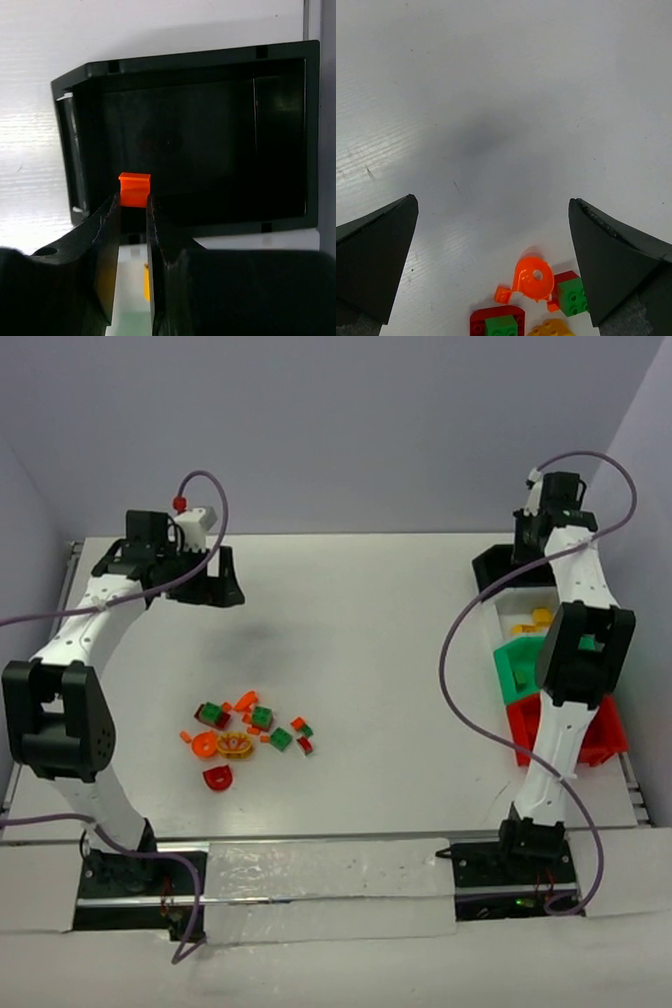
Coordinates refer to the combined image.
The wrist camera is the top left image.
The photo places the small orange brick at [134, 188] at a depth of 143 millimeters.
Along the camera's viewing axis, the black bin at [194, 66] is 169 millimeters out.
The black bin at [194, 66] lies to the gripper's right.
